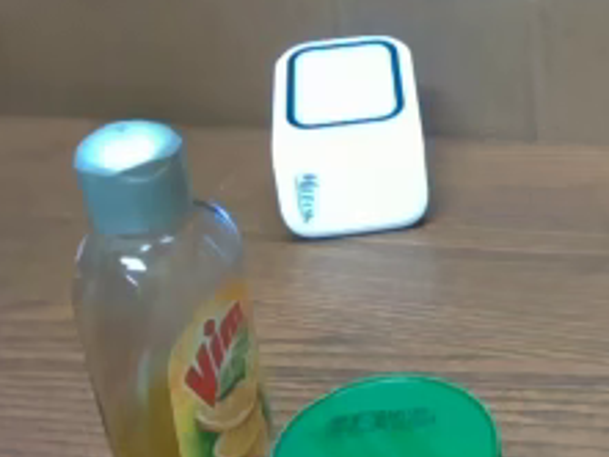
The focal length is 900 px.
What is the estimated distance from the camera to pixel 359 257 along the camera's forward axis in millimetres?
527

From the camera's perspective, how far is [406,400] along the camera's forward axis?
274 millimetres

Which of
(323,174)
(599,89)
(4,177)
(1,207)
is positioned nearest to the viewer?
(323,174)

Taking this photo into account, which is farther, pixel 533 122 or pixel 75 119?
pixel 75 119

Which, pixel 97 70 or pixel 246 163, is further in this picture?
pixel 97 70

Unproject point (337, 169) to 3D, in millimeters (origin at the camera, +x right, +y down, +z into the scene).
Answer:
(21, -35, 532)

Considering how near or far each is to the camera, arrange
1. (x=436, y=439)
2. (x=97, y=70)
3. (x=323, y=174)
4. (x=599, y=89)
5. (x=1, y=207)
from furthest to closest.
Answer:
1. (x=97, y=70)
2. (x=1, y=207)
3. (x=599, y=89)
4. (x=323, y=174)
5. (x=436, y=439)

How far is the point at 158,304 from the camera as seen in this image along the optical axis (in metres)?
0.282

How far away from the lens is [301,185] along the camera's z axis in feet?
1.768

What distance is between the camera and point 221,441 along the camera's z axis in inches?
11.94

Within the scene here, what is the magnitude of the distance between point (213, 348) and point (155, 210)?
1.86 inches

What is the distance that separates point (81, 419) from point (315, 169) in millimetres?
189

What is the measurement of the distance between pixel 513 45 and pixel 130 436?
0.418 m

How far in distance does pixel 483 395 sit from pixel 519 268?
0.355 ft

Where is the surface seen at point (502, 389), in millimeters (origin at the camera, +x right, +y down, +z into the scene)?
(90, 73, 398)

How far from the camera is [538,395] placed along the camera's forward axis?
391mm

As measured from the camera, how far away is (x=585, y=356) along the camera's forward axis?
408mm

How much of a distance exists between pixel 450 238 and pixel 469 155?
12.3 centimetres

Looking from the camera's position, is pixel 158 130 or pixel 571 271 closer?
pixel 158 130

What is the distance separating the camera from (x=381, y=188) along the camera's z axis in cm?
53.3

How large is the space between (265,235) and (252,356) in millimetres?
266

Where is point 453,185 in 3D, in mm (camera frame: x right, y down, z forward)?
(100, -28, 590)

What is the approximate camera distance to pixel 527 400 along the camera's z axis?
0.389m
